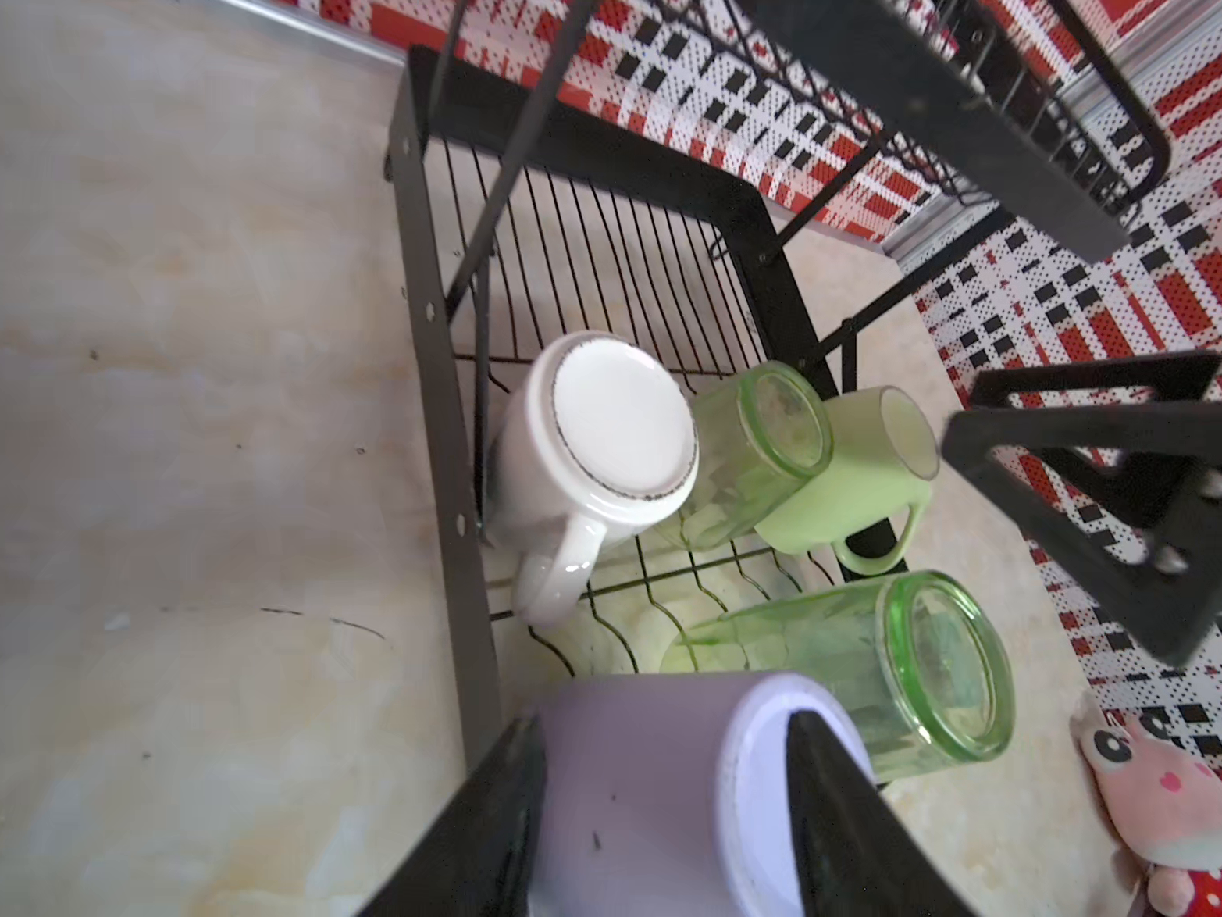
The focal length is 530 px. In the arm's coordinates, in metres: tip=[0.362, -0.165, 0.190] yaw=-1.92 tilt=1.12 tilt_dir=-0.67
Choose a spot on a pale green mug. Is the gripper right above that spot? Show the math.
Pale green mug: pixel (875, 479)
Spot straight below the gripper: (427, 779)
Offset right in the picture ≈ 0.179 m
Offset up in the picture ≈ 0.130 m
Picture right, in the arm's axes = (cos(yaw), sin(yaw)) = (cos(-1.92), sin(-1.92)) = (-0.342, -0.940)
Picture up, in the arm's axes = (-sin(yaw), cos(yaw)) = (0.940, -0.342)
Move = offset right * picture right + offset up * picture up = 0.179 * (-0.342, -0.940) + 0.130 * (0.940, -0.342) = (0.061, -0.213) m
New position = tip + move = (0.362, -0.165) + (0.061, -0.213) = (0.423, -0.378) m
Length of the move = sqrt(0.061^2 + (-0.213)^2) = 0.222 m
Lined up (within 0.02 m)? 0.222 >= 0.02, so no
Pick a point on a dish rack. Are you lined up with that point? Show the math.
Dish rack: pixel (563, 225)
Spot straight below the gripper: (427, 779)
Offset right in the picture ≈ 0.021 m
Offset up in the picture ≈ 0.333 m
Picture right, in the arm's axes = (cos(yaw), sin(yaw)) = (cos(-1.92), sin(-1.92)) = (-0.342, -0.940)
Picture up, in the arm's axes = (-sin(yaw), cos(yaw)) = (0.940, -0.342)
Move = offset right * picture right + offset up * picture up = 0.021 * (-0.342, -0.940) + 0.333 * (0.940, -0.342) = (0.306, -0.134) m
New position = tip + move = (0.362, -0.165) + (0.306, -0.134) = (0.668, -0.299) m
Length of the move = sqrt(0.306^2 + (-0.134)^2) = 0.334 m
Lined up (within 0.02 m)? 0.334 >= 0.02, so no
